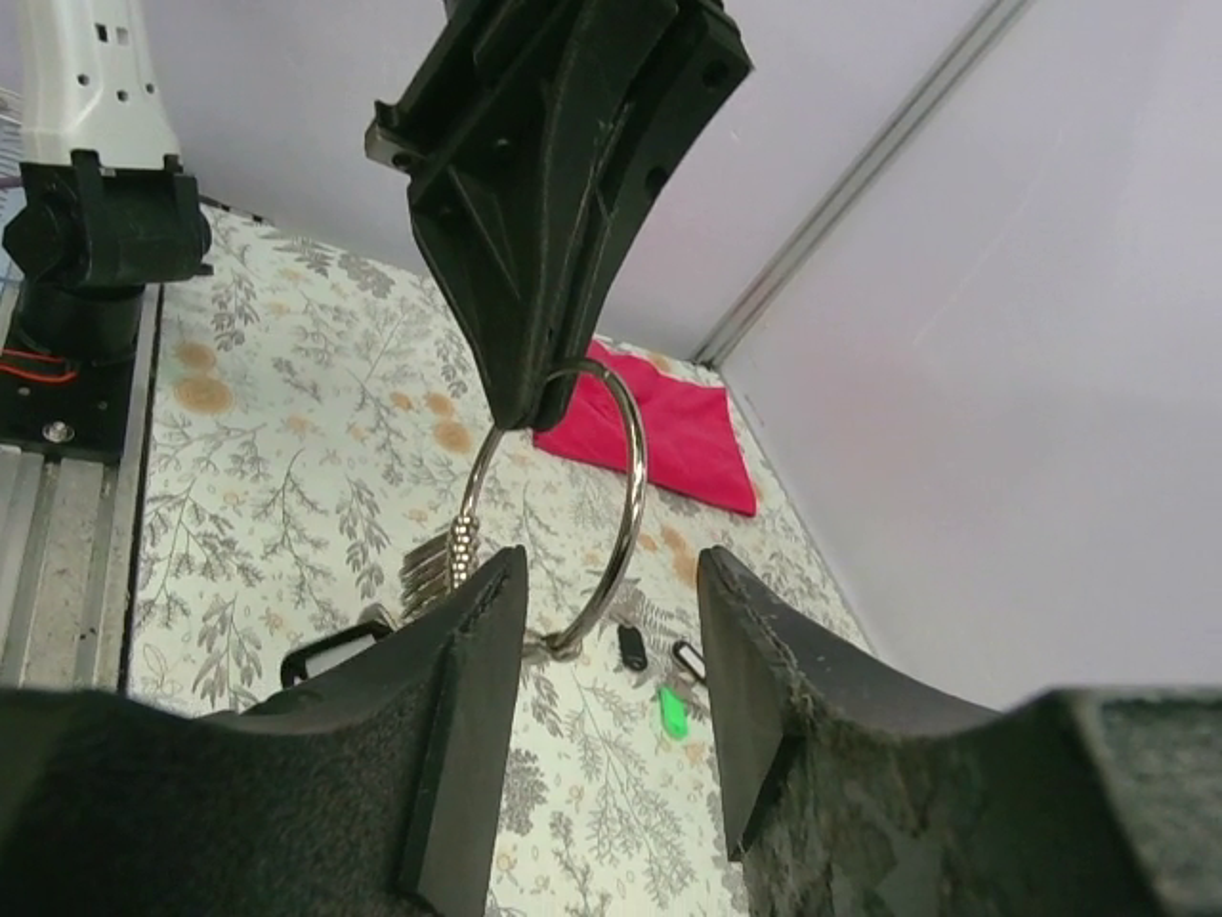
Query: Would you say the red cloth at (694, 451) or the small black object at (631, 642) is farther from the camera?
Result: red cloth
